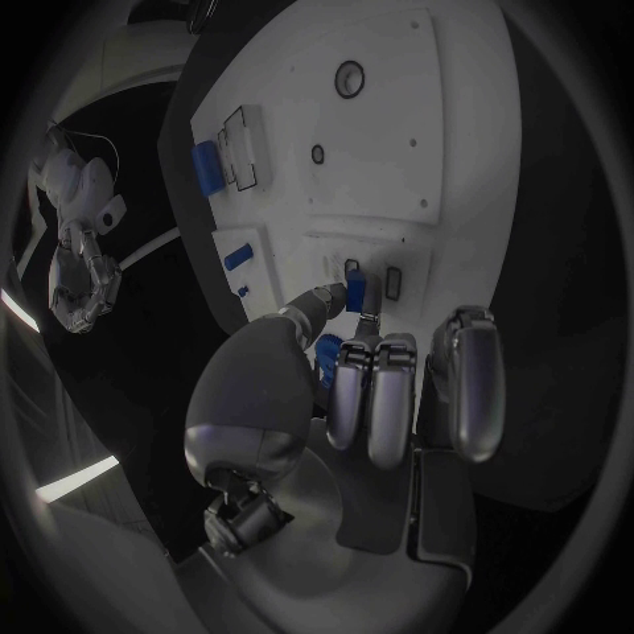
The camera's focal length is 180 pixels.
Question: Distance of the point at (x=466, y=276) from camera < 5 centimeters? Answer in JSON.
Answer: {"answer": false}

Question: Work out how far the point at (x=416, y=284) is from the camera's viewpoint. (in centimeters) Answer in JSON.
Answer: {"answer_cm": 11.9}

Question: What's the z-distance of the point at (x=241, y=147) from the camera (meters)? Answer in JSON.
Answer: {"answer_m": 0.135}

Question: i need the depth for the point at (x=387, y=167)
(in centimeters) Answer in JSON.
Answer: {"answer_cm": 9.2}

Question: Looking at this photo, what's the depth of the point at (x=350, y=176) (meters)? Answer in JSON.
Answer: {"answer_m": 0.109}

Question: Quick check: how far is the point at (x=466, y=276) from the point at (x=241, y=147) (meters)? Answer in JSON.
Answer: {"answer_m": 0.217}

